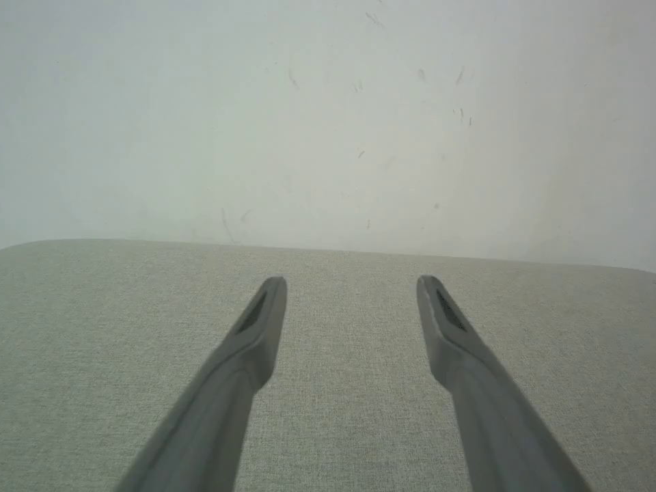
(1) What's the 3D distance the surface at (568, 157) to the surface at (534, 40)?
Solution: approximately 0.218m
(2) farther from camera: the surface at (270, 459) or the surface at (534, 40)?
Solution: the surface at (534, 40)
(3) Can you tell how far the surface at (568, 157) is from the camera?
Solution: approximately 0.567m
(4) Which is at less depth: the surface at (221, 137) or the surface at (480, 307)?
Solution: the surface at (480, 307)
